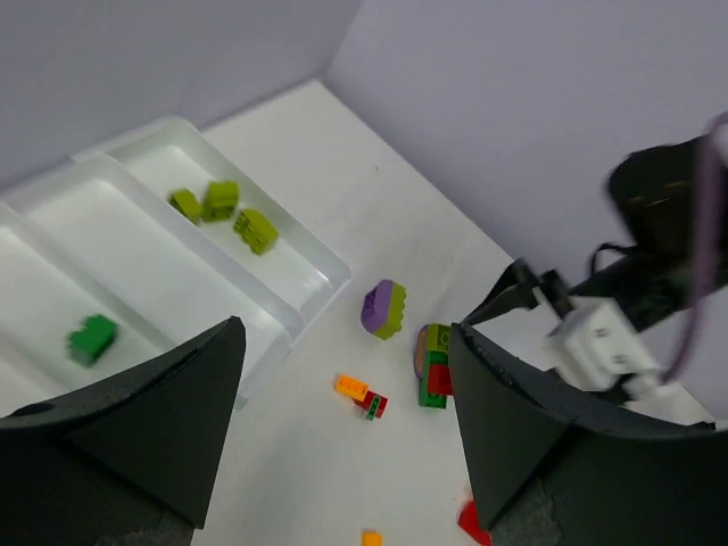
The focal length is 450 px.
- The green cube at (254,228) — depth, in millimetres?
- 486 mm.
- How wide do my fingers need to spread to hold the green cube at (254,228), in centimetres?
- 3 cm.
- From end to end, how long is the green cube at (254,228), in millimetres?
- 50 mm.
